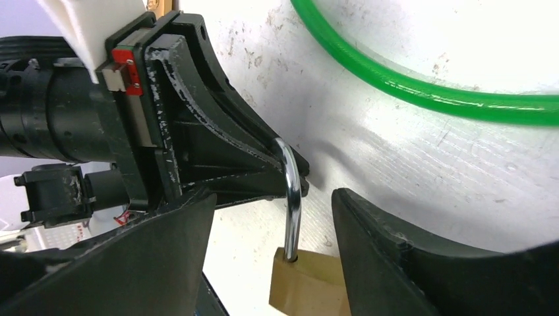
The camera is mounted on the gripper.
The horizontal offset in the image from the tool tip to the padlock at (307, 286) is 19 millimeters right.
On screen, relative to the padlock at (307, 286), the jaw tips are higher.
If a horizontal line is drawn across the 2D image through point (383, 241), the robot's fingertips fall above it.
